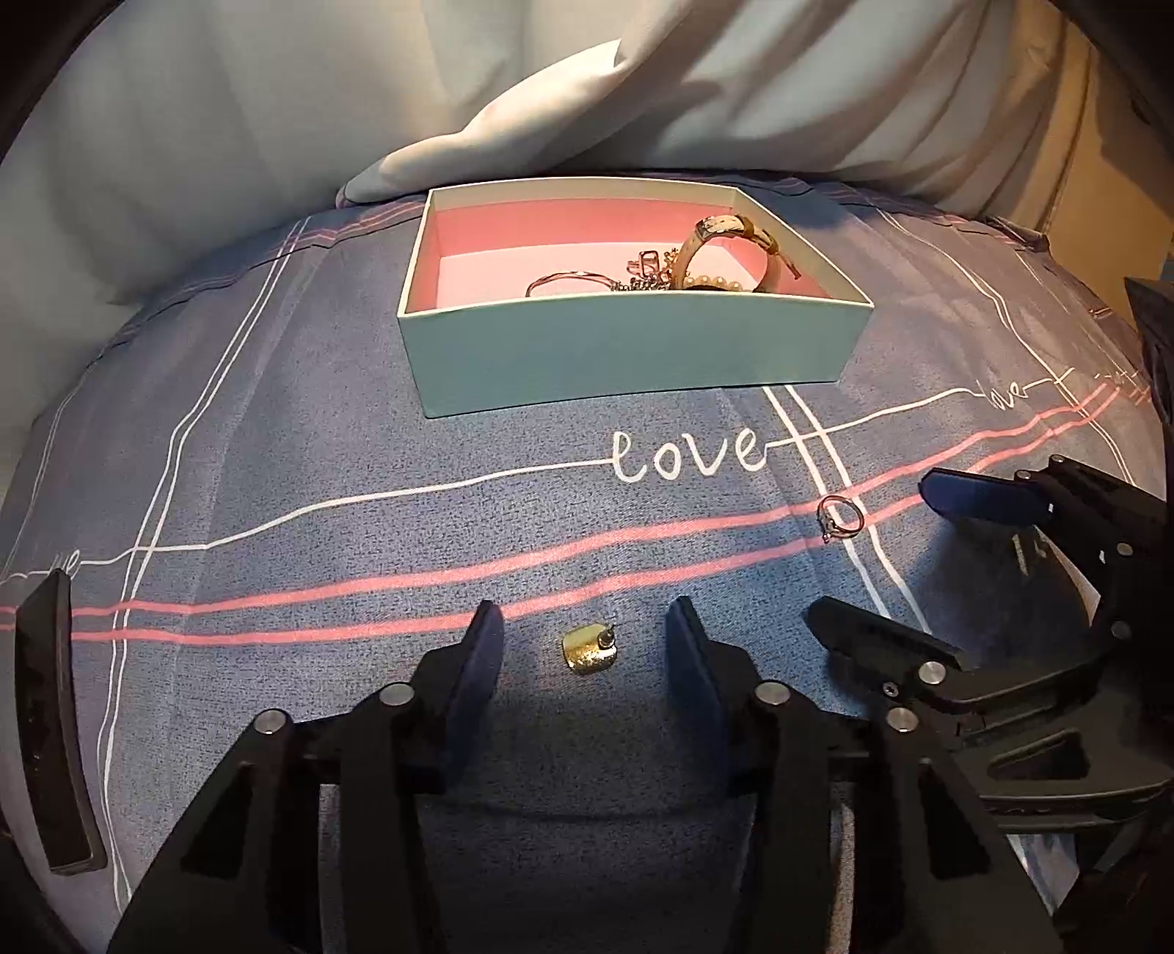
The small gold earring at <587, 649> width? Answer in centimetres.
1.4 cm
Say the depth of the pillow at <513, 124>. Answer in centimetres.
23.2 cm
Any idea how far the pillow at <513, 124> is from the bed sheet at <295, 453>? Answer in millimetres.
259 mm
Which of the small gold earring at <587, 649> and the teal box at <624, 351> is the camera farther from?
The teal box
